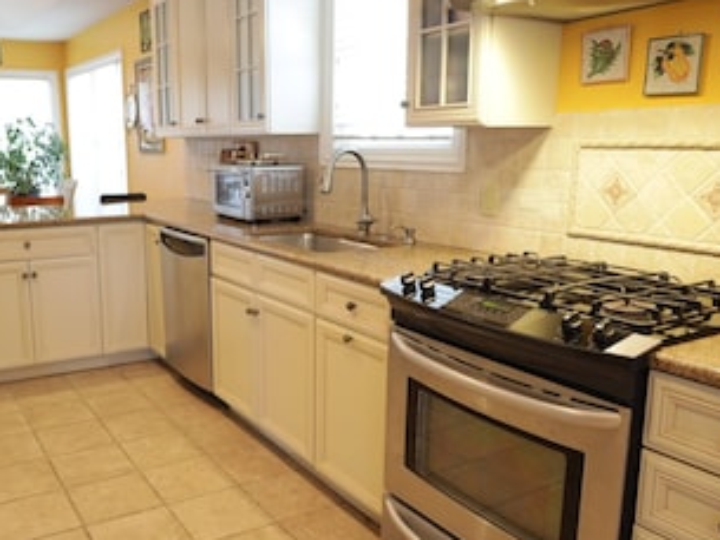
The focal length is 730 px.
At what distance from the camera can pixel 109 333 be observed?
3942 mm

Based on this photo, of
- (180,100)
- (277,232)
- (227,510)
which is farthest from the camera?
(180,100)

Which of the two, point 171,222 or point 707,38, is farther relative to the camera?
point 171,222

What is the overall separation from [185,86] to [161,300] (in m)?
1.30

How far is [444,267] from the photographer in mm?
2290

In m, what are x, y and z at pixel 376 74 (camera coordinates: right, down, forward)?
(0.06, -0.86, 3.23)

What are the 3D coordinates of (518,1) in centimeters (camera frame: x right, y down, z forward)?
(42, -75, 211)

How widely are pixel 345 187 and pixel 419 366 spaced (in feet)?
5.18

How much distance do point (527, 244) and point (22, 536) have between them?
77.9 inches

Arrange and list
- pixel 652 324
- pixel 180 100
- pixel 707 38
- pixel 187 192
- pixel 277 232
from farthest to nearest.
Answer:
pixel 187 192 → pixel 180 100 → pixel 277 232 → pixel 707 38 → pixel 652 324

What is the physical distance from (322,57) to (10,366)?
89.5 inches

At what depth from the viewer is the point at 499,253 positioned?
2.65 meters

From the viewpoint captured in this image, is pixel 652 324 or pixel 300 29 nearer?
pixel 652 324

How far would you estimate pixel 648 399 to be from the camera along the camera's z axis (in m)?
1.57

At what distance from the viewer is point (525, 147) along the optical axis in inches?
101

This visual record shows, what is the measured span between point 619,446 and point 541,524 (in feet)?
1.07

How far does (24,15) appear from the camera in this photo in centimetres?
641

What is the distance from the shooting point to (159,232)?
3841mm

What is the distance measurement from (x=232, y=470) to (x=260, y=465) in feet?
0.40

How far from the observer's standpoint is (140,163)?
236 inches

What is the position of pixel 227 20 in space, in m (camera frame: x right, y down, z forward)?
(-0.69, -1.28, 3.67)

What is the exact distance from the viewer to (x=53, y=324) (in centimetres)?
375

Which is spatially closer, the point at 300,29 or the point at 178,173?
the point at 300,29
